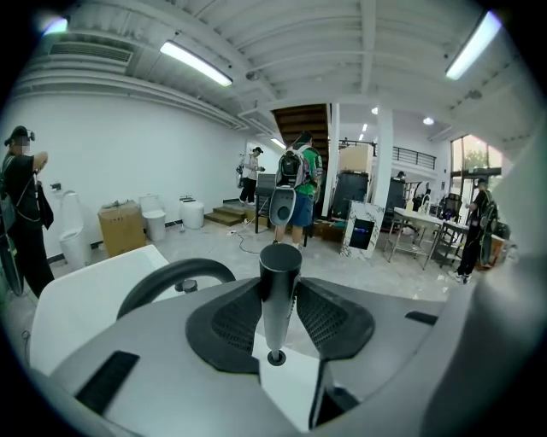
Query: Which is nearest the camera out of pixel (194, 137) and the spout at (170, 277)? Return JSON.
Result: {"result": "spout at (170, 277)"}
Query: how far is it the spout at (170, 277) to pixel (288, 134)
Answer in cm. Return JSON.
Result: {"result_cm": 385.3}
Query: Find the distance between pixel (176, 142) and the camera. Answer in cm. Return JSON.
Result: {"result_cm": 196.6}
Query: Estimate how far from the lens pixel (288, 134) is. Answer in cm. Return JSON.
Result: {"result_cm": 314.3}
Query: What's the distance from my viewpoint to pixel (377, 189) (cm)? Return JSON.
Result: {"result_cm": 178.1}
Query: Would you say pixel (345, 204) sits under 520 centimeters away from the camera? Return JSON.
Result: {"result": true}
